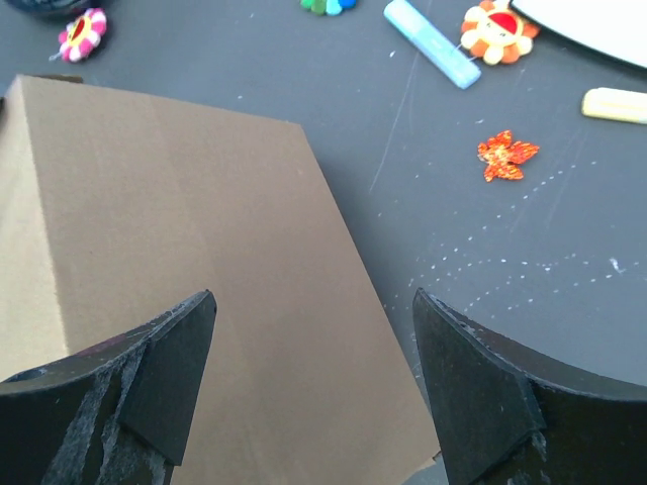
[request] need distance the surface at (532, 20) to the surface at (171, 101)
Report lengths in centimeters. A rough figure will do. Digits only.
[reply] 32
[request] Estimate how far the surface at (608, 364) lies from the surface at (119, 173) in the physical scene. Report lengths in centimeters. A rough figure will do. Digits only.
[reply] 34
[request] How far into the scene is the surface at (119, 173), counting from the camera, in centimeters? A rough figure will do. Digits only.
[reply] 20
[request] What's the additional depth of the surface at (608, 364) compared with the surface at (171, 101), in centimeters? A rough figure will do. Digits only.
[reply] 4
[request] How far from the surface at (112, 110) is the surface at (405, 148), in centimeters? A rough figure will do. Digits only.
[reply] 24
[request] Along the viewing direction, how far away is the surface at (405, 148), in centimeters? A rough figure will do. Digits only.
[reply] 36
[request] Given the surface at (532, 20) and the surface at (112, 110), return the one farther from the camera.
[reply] surface at (532, 20)
